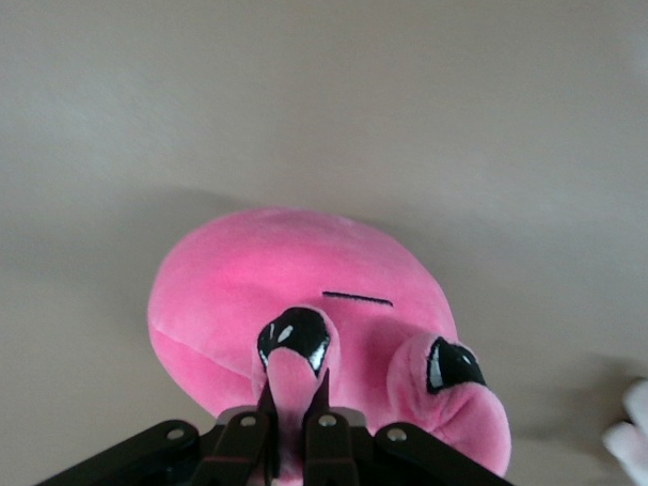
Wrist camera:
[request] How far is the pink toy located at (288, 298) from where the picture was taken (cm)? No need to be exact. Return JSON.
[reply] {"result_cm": 21}
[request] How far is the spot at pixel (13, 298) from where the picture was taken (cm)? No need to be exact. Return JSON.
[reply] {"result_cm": 36}
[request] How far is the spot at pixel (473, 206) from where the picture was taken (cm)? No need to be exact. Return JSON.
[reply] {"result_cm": 40}
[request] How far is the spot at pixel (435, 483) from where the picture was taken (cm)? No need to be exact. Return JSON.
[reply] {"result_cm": 9}
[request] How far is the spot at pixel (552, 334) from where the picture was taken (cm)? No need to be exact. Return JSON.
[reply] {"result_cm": 44}
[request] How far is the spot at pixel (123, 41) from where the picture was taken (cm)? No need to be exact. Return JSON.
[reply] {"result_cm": 34}
